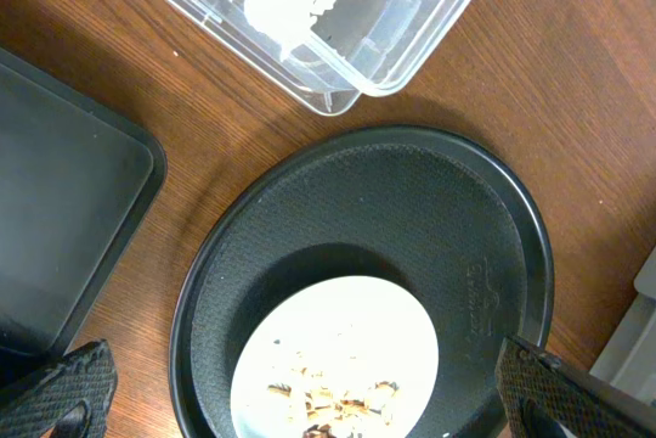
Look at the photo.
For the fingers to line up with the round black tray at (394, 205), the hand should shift 3 in right.
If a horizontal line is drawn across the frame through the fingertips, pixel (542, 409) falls below it.
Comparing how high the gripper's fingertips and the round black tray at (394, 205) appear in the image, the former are lower.
